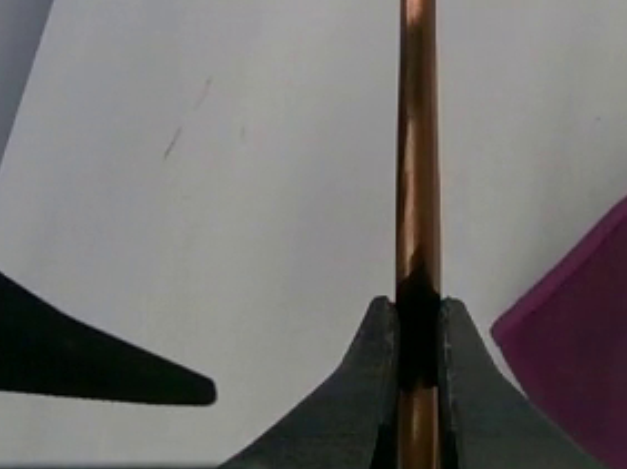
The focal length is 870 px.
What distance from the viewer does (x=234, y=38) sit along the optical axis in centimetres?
58.1

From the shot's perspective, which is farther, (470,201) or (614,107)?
(470,201)

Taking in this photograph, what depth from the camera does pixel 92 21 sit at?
0.69 meters

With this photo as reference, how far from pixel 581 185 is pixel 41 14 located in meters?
0.55

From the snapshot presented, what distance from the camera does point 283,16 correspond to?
557 mm

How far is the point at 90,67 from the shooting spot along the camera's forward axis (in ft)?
2.23

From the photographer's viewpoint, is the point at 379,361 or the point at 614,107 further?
the point at 614,107

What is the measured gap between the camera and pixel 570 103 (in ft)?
1.34

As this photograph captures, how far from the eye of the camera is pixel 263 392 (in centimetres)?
49.1

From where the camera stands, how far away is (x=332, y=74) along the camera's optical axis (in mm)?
516

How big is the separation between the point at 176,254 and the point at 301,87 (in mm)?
132

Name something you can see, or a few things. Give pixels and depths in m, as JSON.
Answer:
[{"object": "fork", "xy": [421, 23], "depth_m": 0.126}]

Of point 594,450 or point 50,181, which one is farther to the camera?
point 50,181

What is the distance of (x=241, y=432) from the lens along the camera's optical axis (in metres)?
0.49

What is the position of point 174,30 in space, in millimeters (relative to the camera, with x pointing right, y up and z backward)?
(-95, 143, -625)

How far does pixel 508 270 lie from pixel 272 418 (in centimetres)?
15.9

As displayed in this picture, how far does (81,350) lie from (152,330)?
38.4 centimetres

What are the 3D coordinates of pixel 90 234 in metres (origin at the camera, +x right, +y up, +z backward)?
(-0.152, 0.000, -0.627)
